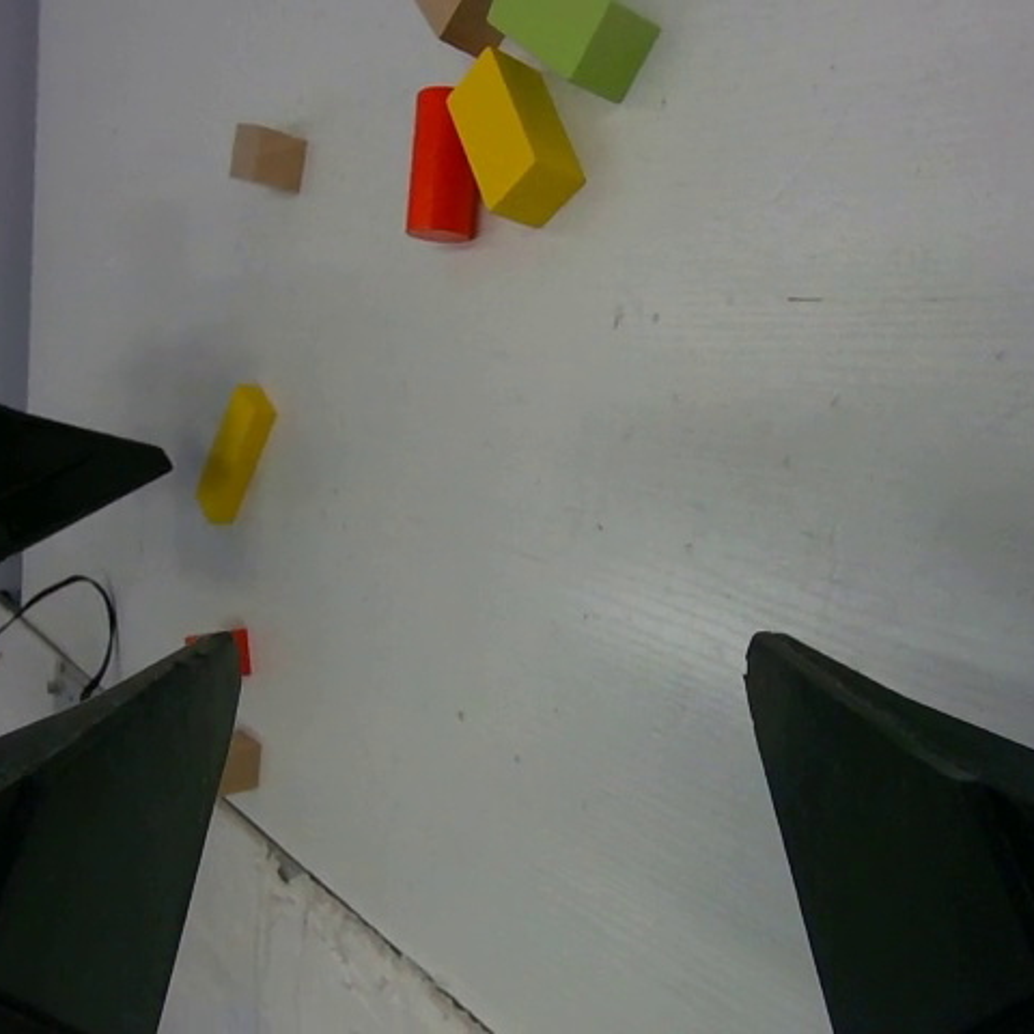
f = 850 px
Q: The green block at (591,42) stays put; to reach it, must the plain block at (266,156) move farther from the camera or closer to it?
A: closer
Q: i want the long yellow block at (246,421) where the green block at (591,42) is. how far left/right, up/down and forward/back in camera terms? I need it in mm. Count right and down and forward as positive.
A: 152, -87, -175
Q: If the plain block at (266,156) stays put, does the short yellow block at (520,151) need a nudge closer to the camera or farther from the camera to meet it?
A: farther
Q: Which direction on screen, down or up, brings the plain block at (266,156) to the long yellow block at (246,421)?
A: down
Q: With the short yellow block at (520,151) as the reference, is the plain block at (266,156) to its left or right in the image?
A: left
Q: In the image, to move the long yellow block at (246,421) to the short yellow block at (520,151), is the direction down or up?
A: up
